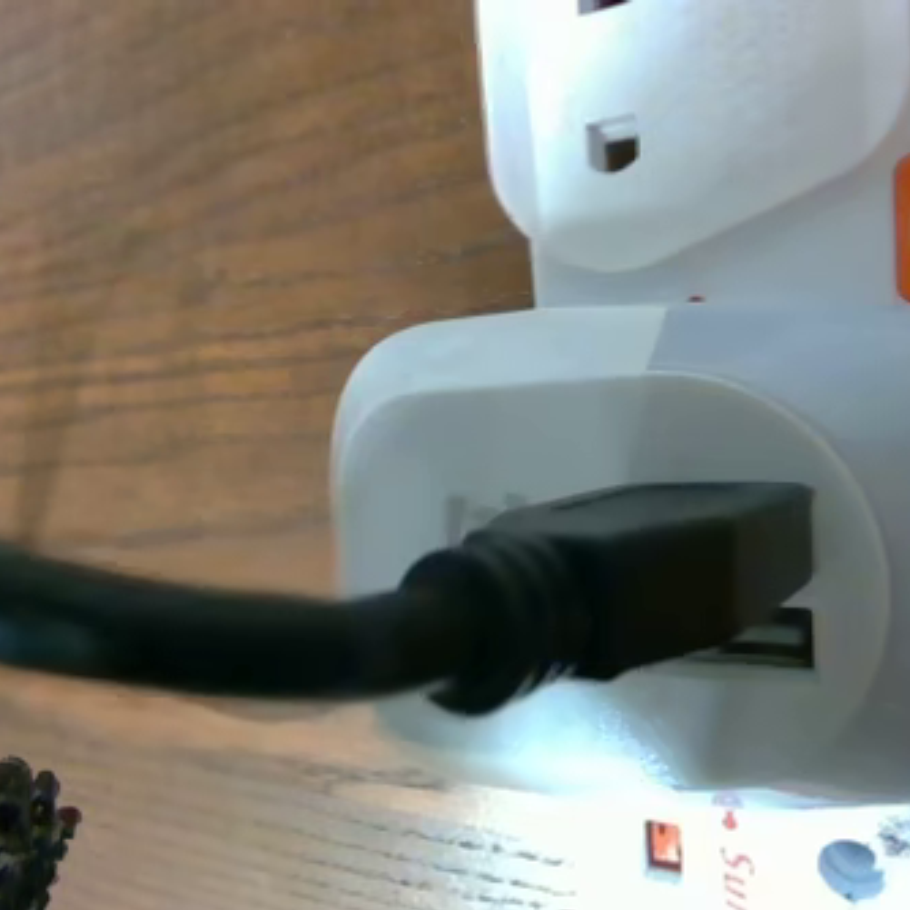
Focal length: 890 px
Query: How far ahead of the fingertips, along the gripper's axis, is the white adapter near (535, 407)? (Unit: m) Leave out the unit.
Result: 0.005
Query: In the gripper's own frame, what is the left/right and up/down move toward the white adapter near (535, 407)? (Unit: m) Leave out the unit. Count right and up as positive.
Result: (0.007, 0.044)
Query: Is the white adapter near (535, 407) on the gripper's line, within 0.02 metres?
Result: no
